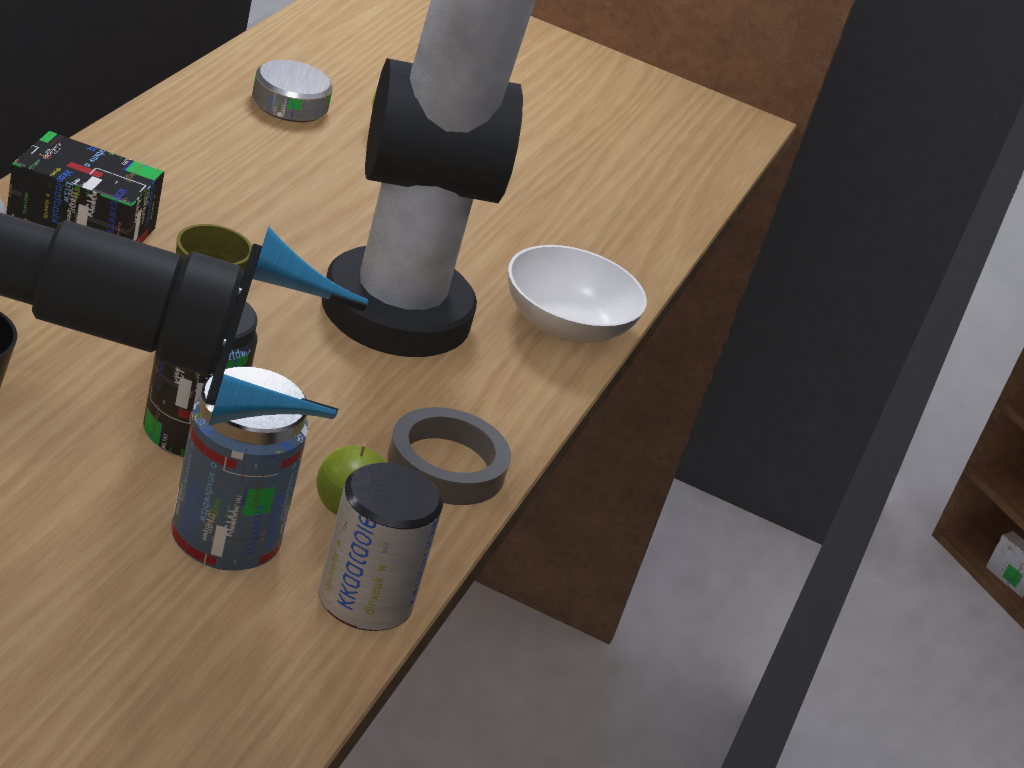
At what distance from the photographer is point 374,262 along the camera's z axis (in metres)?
1.704

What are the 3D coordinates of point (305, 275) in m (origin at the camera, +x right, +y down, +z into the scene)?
(-0.129, -0.068, 1.165)

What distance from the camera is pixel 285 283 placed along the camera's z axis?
1.174 m

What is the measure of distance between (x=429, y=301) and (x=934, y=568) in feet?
5.750

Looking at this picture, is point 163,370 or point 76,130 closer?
point 163,370

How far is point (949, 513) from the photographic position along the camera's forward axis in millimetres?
3260

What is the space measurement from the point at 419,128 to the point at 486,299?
0.900ft

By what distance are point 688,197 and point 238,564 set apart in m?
0.885

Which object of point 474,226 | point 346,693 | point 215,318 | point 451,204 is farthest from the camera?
point 474,226

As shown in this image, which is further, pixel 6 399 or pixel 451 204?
pixel 451 204

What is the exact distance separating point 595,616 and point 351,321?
1.236 meters

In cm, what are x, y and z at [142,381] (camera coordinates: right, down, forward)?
(-31.4, -0.2, 158.5)

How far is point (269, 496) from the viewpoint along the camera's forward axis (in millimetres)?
1381

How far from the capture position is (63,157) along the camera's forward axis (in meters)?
1.723

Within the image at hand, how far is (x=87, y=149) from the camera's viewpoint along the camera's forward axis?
1.745 m

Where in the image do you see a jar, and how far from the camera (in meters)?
[238, 480], 1.362 meters

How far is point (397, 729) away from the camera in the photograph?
259.5 cm

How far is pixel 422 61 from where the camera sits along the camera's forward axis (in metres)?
1.577

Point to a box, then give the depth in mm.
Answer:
(84, 188), 1689 mm
